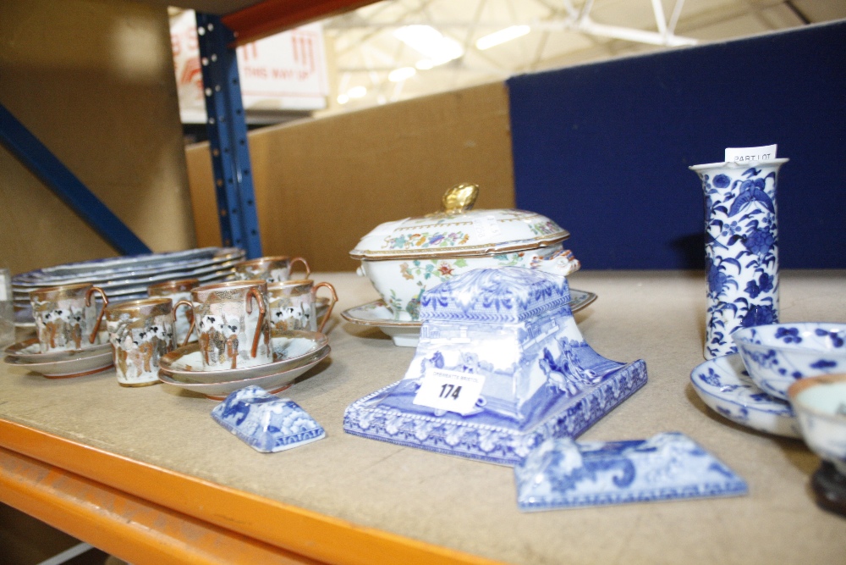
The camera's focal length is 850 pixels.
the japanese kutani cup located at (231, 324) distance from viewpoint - 65 cm.
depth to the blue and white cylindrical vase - 60 cm.
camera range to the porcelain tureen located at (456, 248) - 70 cm.
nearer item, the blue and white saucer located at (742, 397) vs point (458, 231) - The blue and white saucer located at (742, 397).
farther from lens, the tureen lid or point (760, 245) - The tureen lid.
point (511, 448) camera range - 49 cm.
